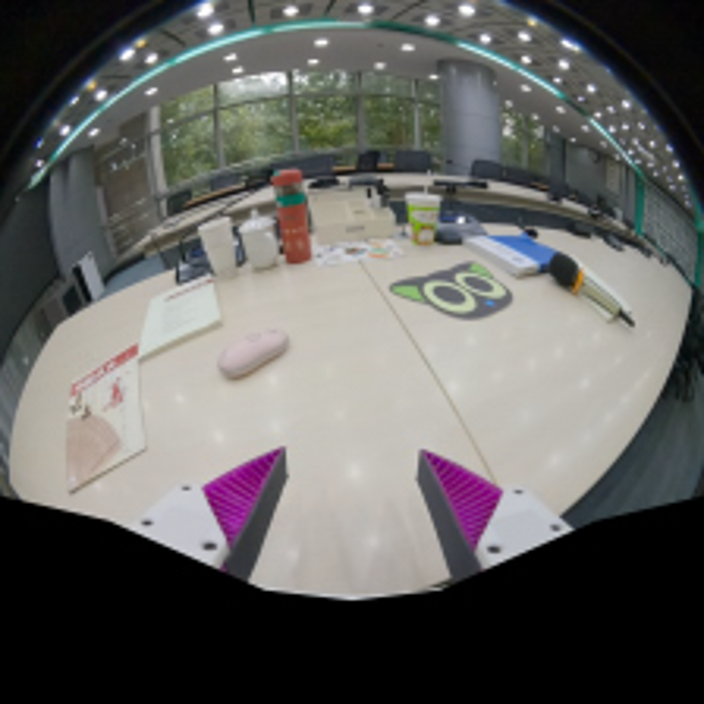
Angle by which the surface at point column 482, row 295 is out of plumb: 89 deg
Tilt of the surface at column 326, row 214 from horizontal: 33 deg
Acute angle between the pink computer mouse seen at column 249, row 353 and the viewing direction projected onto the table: 50 deg
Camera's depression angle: 42 deg
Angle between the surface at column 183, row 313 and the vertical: 89 deg
